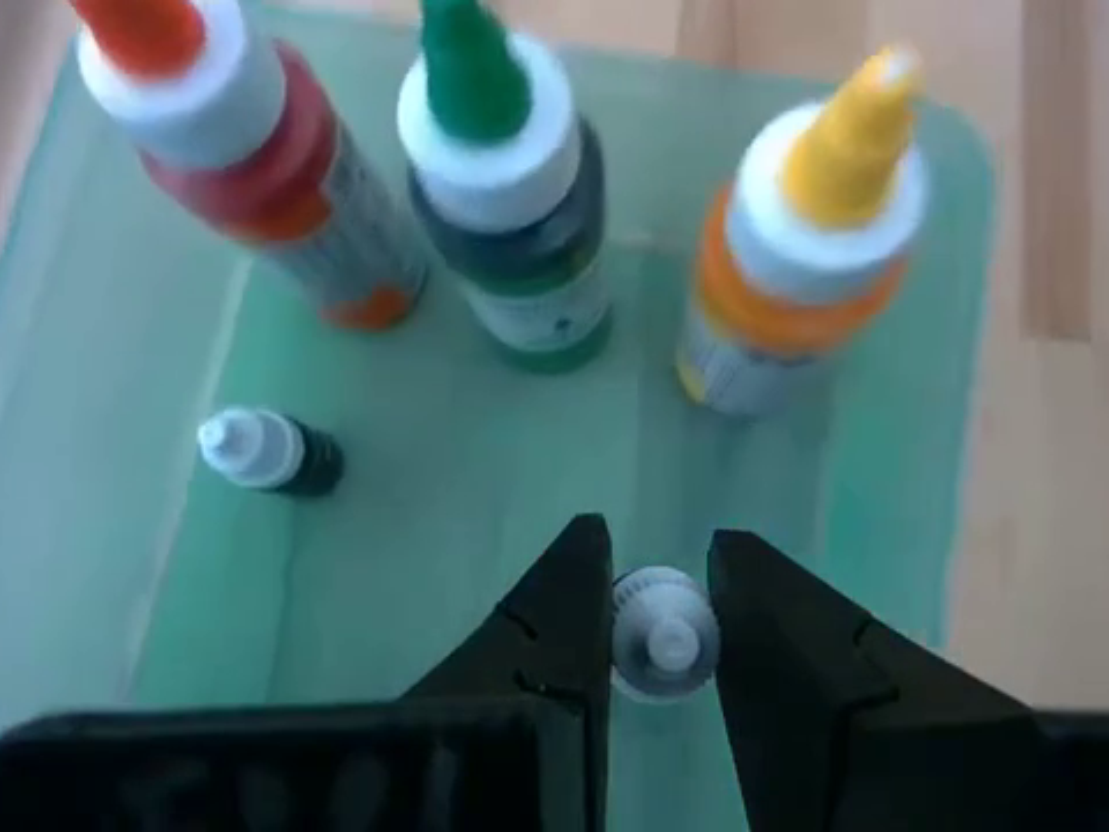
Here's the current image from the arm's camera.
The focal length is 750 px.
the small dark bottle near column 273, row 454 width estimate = 1.7 centimeters.
